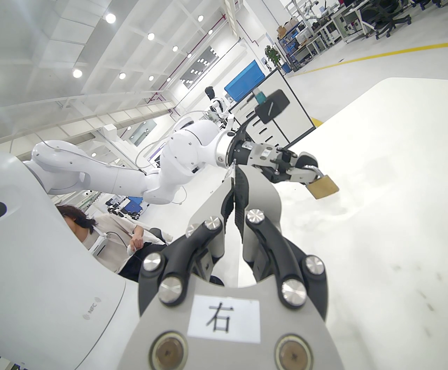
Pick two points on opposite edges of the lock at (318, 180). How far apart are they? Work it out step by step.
Actual size ≈ 4.2 cm
Edges: (308, 189), (325, 175)
Apparent size = √((325 − 308)² + (189 − 175)²) = 22 px
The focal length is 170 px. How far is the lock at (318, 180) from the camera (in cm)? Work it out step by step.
Distance = focal length × actual size / apparent size = 170 × 4.2 / 22 = 32.5 cm
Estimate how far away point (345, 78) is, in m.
2.73
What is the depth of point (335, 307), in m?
0.20
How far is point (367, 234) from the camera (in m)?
0.24
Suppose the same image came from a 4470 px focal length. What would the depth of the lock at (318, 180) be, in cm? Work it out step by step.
Distance = focal length × actual size / apparent size = 4470 × 4.2 / 22 = 853.4 cm
